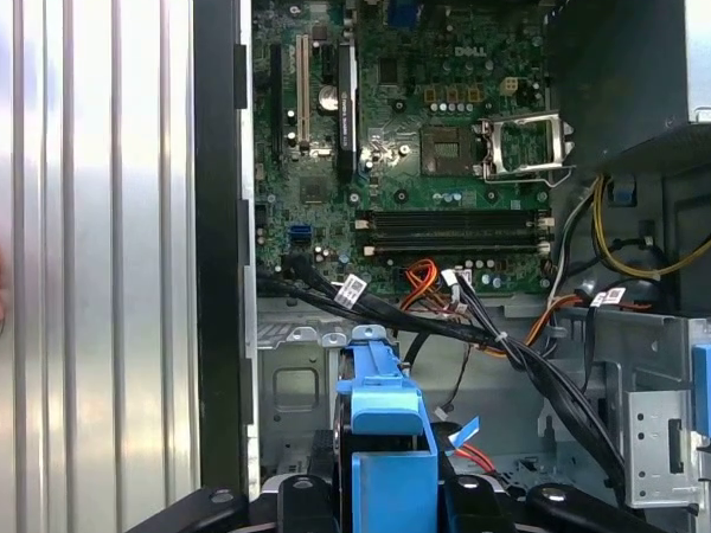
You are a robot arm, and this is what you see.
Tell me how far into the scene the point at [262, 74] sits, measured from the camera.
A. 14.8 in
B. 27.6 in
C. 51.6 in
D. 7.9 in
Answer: A. 14.8 in
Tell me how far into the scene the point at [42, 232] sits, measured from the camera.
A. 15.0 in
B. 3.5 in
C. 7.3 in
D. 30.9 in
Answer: A. 15.0 in
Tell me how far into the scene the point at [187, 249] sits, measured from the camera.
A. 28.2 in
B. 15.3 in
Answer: B. 15.3 in
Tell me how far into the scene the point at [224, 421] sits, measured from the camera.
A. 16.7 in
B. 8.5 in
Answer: B. 8.5 in
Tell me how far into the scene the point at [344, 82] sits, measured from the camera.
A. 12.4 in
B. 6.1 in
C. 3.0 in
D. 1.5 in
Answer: A. 12.4 in
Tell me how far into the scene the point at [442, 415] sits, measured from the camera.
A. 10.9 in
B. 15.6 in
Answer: B. 15.6 in
